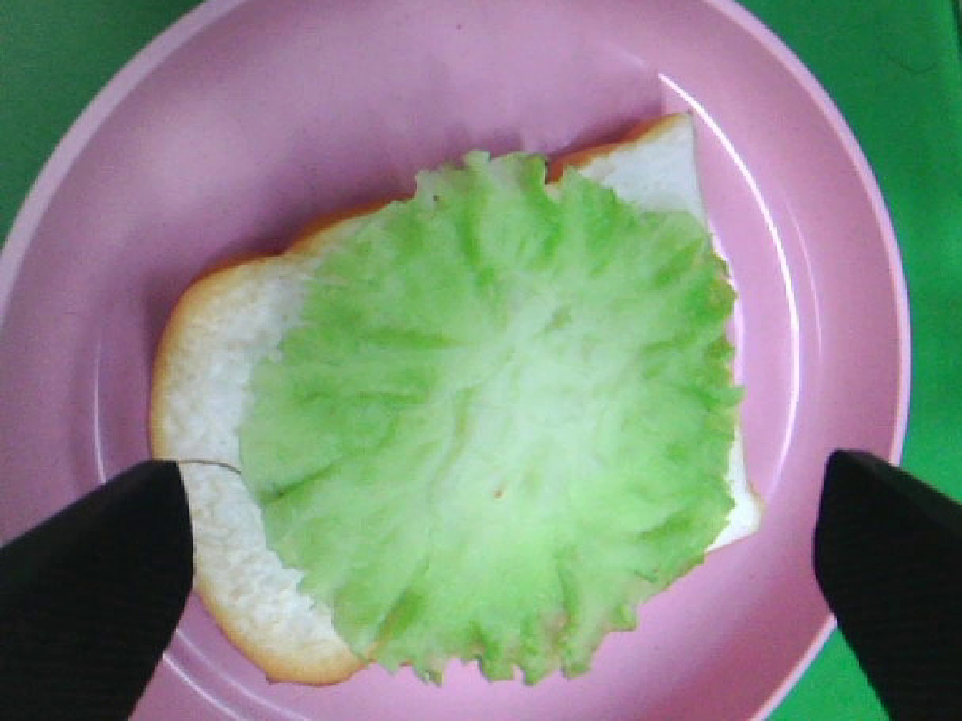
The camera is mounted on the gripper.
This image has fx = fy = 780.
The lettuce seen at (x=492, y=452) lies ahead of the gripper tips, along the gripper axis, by 0.049 m.
